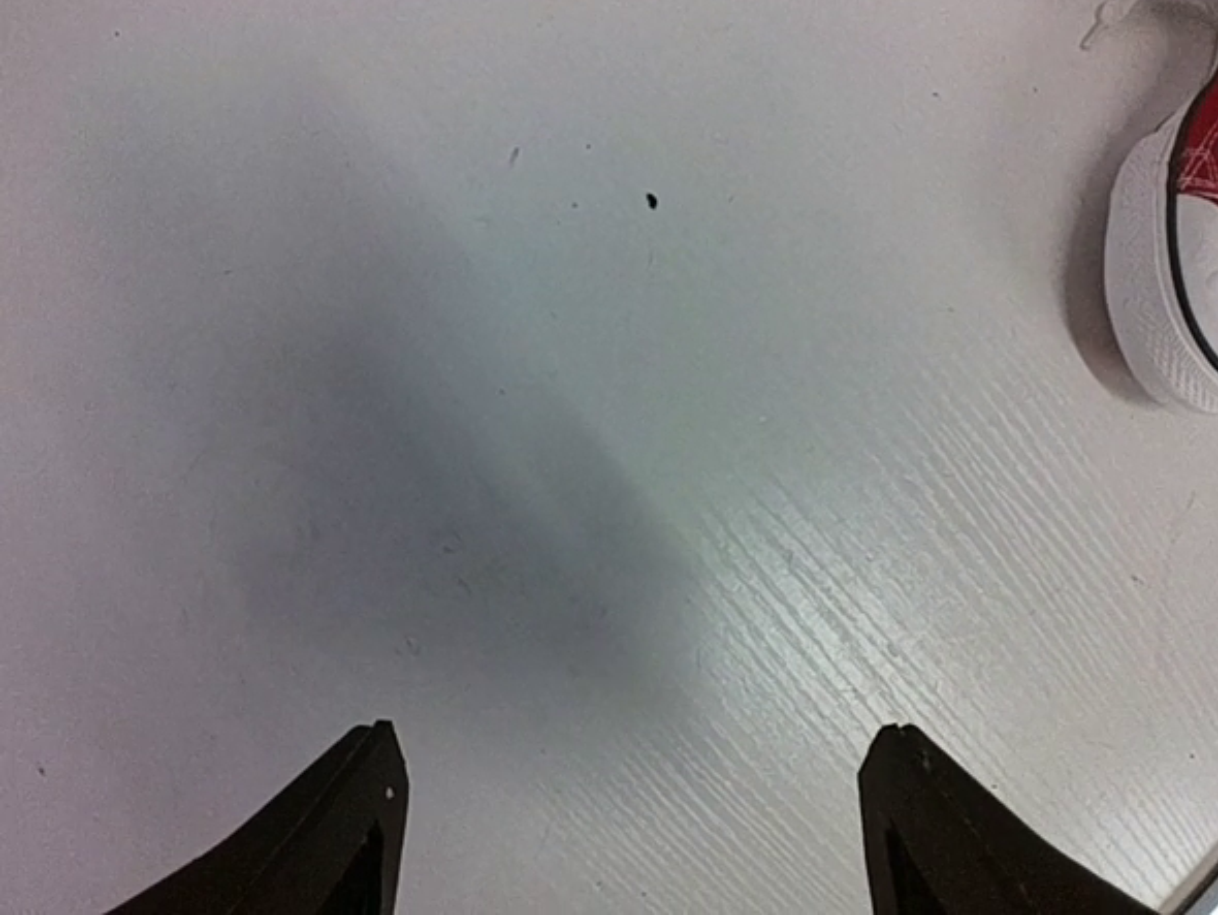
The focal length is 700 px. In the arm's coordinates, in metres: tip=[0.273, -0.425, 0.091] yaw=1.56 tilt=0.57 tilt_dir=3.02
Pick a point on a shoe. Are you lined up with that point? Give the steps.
Shoe: at (1212, 269)
Going straight down, the gripper lands at: (622, 639)
Offset right in the image ≈ 0.170 m
Offset up in the image ≈ 0.099 m
Image right, in the arm's axes = (cos(yaw), sin(yaw)) = (cos(1.56), sin(1.56)) = (0.011, 1.000)
Image up, in the arm's axes = (-sin(yaw), cos(yaw)) = (-1.000, 0.011)
Move = offset right × image right + offset up × image up = 0.170 × (0.011, 1.000) + 0.099 × (-1.000, 0.011) = (-0.097, 0.171) m
Goal = tip + move = (0.273, -0.425) + (-0.097, 0.171) = (0.176, -0.254) m
Distance to move = √((-0.097)² + 0.171²) = 0.197 m
Lined up (within 0.02 m)? 0.197 ≥ 0.02, so no
